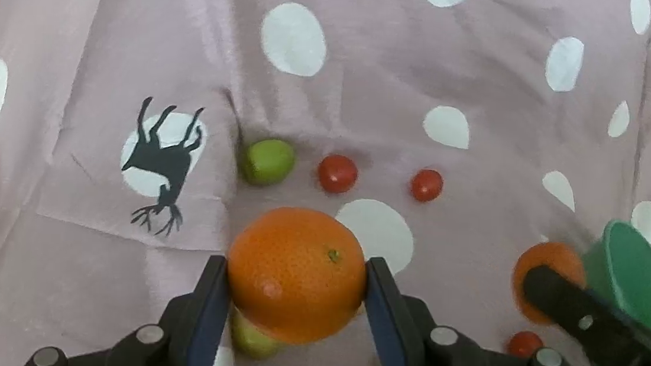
breadth of the orange at <295, 264>: 1.7 inches
the lime-green fruit at <269, 160> observed depth: 10.4 inches
